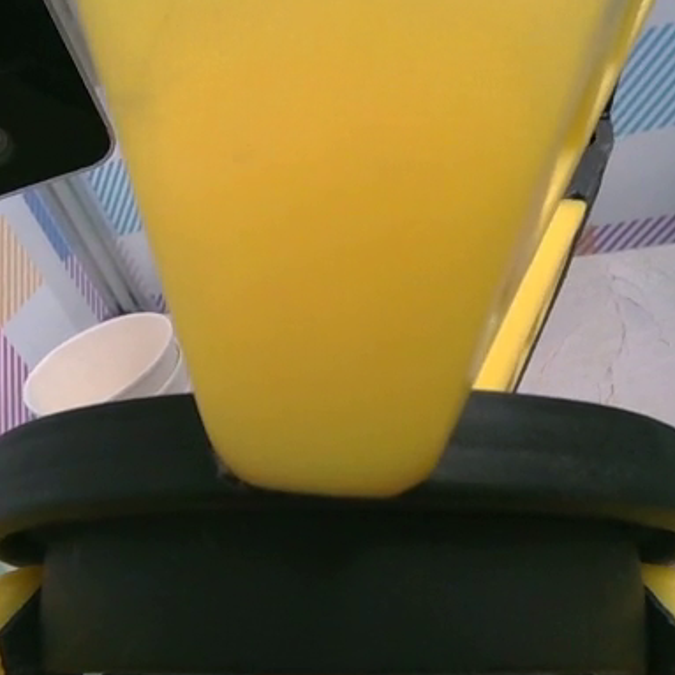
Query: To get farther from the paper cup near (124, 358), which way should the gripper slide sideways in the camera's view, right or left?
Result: right
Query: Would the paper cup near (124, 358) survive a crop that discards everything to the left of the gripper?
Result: no
